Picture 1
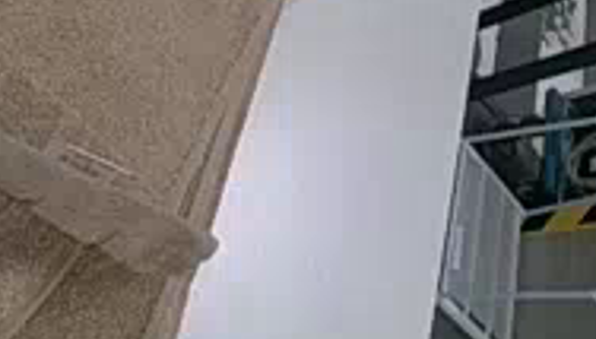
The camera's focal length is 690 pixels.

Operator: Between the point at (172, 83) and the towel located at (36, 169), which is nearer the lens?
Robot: towel located at (36, 169)
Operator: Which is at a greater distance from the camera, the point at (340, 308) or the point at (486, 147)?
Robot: point at (486, 147)
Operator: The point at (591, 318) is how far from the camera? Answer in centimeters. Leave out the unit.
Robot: 210.1
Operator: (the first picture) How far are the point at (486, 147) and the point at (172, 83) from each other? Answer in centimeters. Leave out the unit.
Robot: 225.0
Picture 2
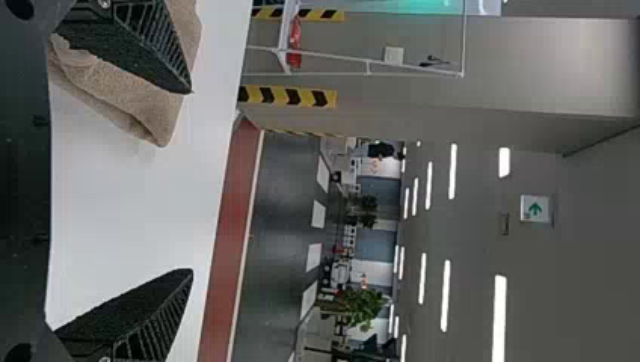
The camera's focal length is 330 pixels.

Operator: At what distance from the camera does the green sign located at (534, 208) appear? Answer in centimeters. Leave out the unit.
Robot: 285.8
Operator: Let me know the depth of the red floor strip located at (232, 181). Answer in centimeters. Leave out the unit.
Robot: 265.9
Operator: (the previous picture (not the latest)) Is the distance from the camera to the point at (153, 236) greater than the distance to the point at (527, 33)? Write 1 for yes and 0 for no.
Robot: 0
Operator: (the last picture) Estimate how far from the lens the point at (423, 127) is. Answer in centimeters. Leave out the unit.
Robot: 258.2
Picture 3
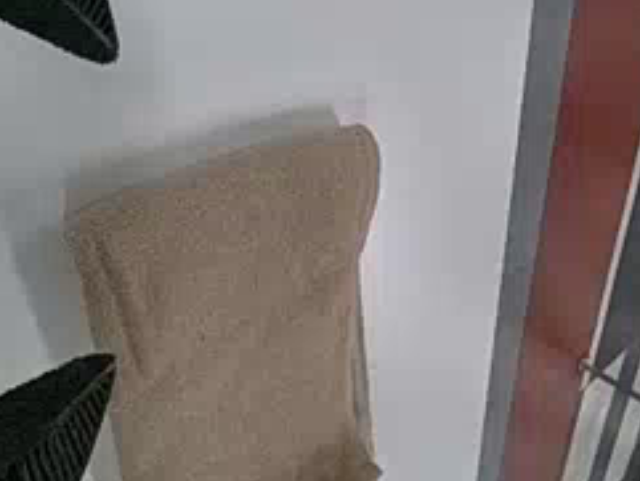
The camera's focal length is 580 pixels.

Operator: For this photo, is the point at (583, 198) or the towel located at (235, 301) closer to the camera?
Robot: towel located at (235, 301)
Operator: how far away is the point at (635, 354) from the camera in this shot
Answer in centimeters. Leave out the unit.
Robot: 406.0
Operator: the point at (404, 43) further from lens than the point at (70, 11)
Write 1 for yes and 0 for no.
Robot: 1
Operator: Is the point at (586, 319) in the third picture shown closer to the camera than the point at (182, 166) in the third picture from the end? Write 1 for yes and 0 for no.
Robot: 0
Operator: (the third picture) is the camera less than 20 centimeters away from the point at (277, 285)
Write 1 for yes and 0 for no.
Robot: 0
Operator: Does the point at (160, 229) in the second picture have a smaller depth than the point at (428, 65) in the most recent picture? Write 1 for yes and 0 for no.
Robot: 0
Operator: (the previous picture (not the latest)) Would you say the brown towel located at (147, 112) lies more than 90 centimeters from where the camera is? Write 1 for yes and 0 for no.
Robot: 0
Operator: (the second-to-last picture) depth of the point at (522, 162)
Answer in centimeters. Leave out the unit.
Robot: 355.5
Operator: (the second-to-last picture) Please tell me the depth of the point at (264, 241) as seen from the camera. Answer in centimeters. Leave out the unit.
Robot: 367.3
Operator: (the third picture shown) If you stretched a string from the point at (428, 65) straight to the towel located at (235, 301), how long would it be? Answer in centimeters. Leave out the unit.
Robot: 20.3
